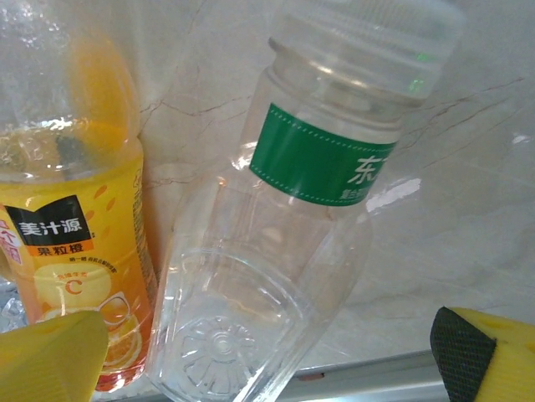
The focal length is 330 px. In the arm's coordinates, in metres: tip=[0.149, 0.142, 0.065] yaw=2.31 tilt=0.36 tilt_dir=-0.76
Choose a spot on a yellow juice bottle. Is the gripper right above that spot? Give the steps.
Yellow juice bottle: pixel (67, 226)
Where the gripper would land: (314, 225)
Offset right in the picture ≈ -0.077 m
Offset up in the picture ≈ 0.015 m
Picture right, in the arm's axes = (cos(yaw), sin(yaw)) = (cos(2.31), sin(2.31)) = (-0.674, 0.739)
Picture up, in the arm's axes = (-sin(yaw), cos(yaw)) = (-0.739, -0.674)
Move = offset right × picture right + offset up × picture up = -0.077 × (-0.674, 0.739) + 0.015 × (-0.739, -0.674) = (0.041, -0.067) m
Target = tip + move = (0.149, 0.142) + (0.041, -0.067) = (0.190, 0.075) m
Length of the move = √(0.041² + (-0.067)²) = 0.079 m
Lined up (within 0.02 m)? 0.079 ≥ 0.02, so no
